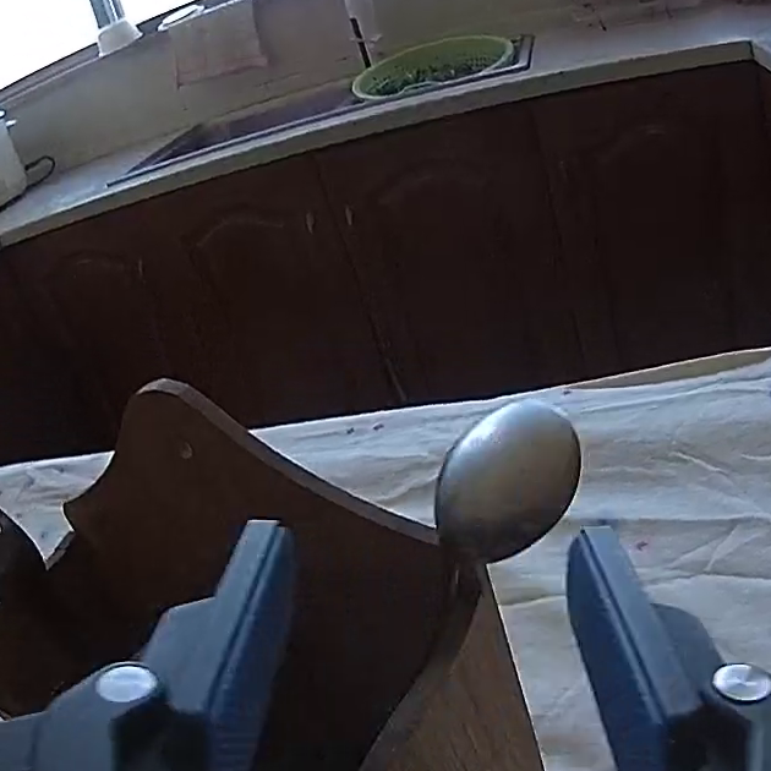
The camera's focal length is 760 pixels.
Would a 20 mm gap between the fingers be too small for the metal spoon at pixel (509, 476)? yep
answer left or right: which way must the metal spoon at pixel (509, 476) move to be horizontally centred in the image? left
